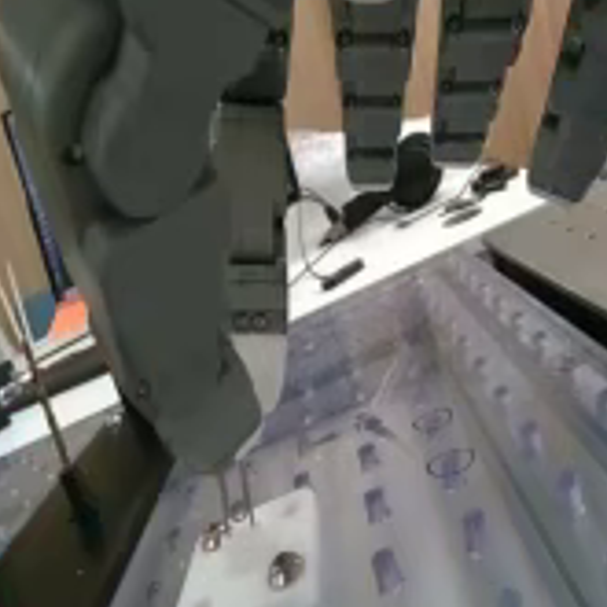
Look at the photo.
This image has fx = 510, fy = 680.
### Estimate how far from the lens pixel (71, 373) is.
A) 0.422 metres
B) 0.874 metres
B

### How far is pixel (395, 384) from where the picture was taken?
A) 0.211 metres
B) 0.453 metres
A

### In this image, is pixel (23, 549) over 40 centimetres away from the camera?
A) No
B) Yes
A

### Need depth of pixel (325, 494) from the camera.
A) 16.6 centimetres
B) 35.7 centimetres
A

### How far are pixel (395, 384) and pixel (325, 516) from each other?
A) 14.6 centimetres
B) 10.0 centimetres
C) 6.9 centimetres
C

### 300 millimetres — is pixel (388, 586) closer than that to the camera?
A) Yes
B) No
A

